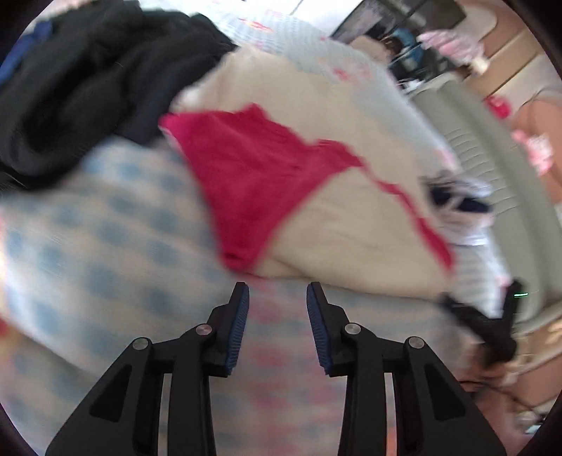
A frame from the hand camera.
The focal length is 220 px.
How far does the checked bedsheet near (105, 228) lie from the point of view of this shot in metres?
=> ~0.095 m
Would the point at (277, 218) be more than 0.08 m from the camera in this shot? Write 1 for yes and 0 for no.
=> 1
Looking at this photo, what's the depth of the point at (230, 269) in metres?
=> ~0.133 m
